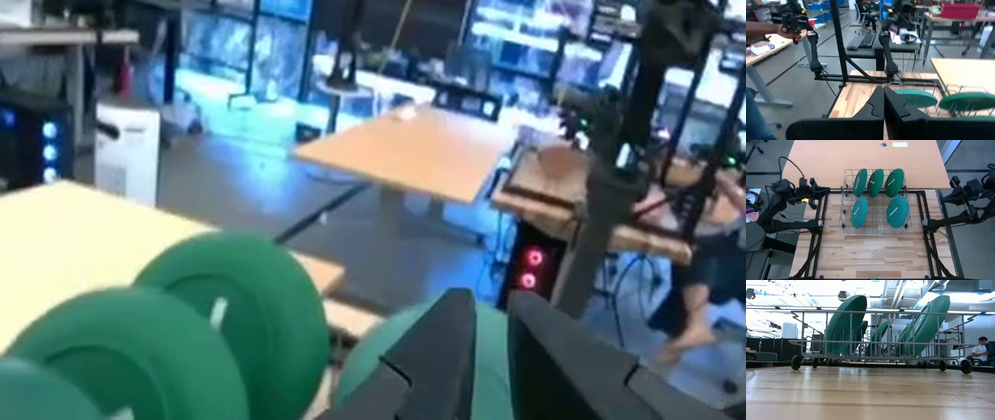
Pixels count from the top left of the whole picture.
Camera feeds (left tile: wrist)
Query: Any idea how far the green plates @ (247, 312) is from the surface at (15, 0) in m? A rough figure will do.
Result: Approx. 3.2 m
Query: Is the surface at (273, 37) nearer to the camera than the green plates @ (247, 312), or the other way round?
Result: The green plates @ (247, 312)
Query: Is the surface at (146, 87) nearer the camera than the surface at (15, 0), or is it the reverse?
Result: The surface at (15, 0)
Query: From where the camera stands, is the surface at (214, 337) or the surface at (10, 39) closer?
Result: The surface at (214, 337)
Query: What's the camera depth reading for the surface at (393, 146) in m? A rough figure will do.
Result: Approx. 2.6 m
